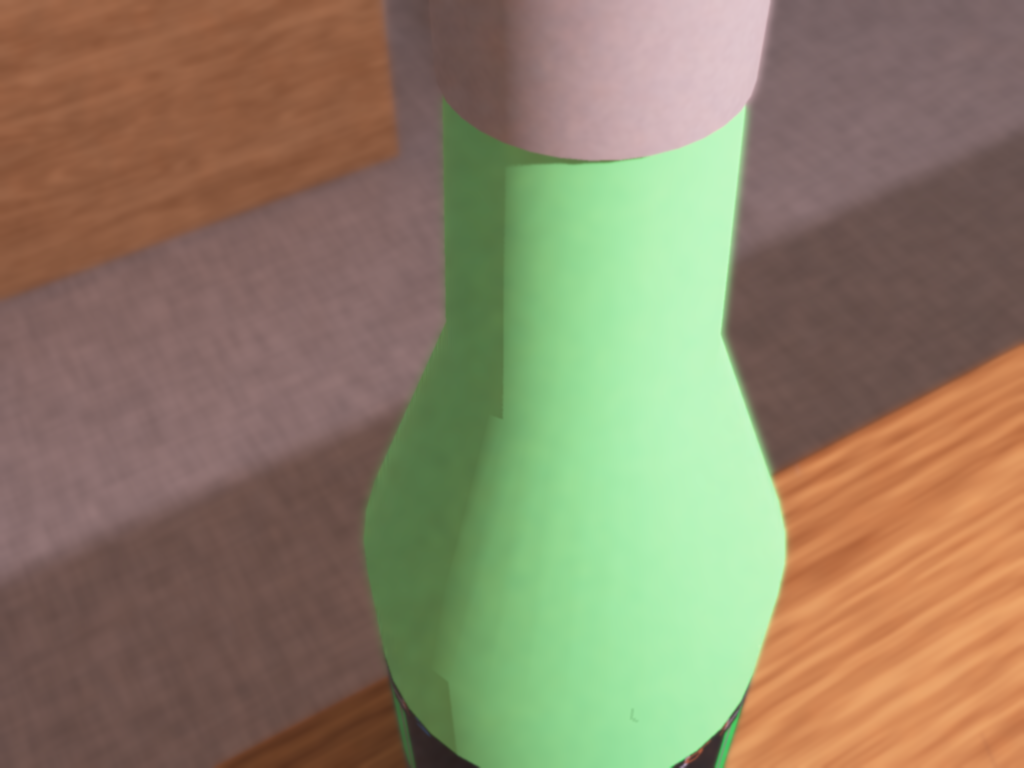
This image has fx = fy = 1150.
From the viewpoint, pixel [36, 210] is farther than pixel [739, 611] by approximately 1059 millimetres.
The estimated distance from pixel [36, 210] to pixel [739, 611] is 1202 millimetres.
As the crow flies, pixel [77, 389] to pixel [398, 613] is 1111 millimetres.
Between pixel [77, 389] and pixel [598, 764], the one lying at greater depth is pixel [77, 389].
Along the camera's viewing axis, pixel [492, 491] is 131 millimetres out.
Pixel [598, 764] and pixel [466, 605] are 33 millimetres apart.
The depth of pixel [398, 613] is 151 millimetres.
